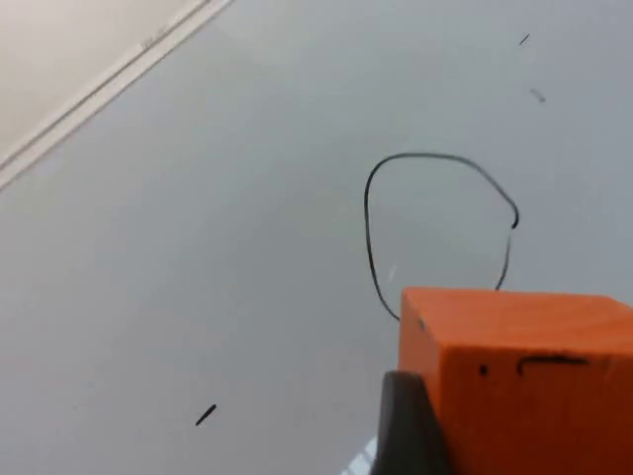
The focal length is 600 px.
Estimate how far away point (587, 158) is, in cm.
36.5
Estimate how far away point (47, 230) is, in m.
0.335
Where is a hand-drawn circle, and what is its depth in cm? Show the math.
Pixel: (440, 233)
Endpoints: (367, 246), (512, 200)
Size in pixels = sqrt((512 - 367)^2 + (246 - 200)^2) = 152 px
Real size: about 9.1 cm
Distance from the camera = focal length * real size / size in pixels = 600 * 9.1 / 152 = 35.9 cm
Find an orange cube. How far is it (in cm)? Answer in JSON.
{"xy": [524, 380], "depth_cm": 9.8}
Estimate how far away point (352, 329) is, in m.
0.330
